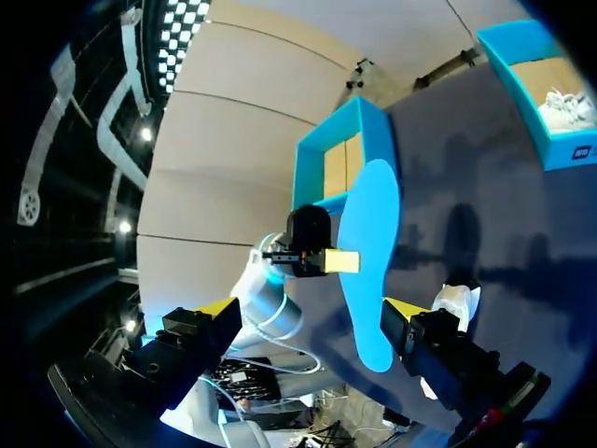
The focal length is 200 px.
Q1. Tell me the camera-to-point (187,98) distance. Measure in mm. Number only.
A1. 1307

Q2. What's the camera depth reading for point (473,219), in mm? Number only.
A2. 317

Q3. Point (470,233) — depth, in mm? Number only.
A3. 320

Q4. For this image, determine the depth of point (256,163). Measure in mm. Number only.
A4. 1867

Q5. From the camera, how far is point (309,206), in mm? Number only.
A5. 308

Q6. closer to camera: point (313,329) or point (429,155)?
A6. point (429,155)

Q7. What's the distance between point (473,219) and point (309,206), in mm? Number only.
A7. 352

